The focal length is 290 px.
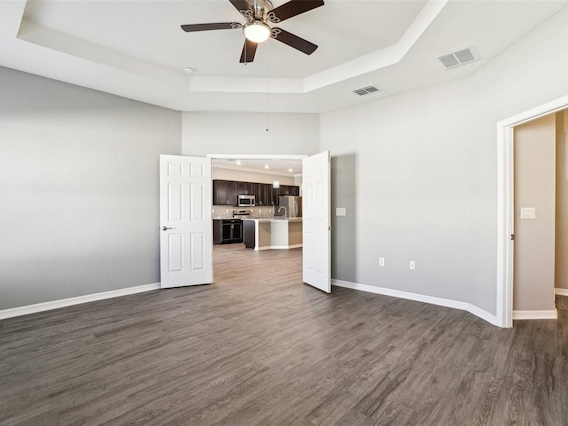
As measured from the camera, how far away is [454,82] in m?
3.44

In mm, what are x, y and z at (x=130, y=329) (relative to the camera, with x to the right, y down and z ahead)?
(-1578, 1206, 3050)

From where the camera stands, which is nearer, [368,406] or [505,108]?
[368,406]

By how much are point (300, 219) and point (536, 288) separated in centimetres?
661

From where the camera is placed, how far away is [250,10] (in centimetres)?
227

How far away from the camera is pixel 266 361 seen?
2336mm

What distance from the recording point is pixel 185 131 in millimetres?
4852

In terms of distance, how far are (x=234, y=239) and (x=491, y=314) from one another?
327 inches

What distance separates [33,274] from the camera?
3610 millimetres

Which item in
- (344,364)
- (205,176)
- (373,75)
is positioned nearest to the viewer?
(344,364)

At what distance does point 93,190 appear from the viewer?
4036mm

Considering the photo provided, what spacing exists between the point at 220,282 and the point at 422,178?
3552 mm

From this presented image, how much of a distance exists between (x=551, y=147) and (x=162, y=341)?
442 centimetres

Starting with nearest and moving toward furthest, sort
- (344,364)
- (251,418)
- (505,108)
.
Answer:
(251,418) < (344,364) < (505,108)

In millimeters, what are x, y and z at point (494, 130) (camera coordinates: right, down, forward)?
(2253, -880, 2949)

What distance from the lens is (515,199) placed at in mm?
3033

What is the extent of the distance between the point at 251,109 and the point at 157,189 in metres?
1.96

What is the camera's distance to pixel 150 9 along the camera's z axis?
2.68 m

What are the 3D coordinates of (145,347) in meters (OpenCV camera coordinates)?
(-1.24, 1.21, 2.65)

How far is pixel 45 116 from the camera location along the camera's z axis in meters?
3.69

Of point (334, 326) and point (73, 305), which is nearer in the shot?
point (334, 326)

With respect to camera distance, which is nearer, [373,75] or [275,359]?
[275,359]

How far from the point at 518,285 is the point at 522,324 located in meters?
0.41
